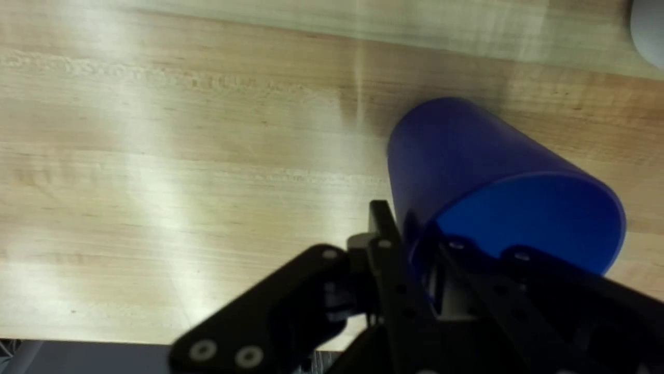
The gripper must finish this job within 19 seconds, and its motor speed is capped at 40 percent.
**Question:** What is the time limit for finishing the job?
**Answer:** 19 seconds

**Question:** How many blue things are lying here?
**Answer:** Just one.

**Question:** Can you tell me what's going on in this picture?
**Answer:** A black gripper is at the rim of a blue cup lying on a light wooden table, with part of a pale grey object at the upper right.

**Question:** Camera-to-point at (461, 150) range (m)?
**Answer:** ~0.152 m.

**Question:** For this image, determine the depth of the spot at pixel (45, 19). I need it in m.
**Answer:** ~0.179 m.

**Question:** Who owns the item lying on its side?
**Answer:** The photo can't tell me that.

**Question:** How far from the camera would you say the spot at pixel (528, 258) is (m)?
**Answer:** ~0.117 m.

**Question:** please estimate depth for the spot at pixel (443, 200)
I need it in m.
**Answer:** ~0.135 m.

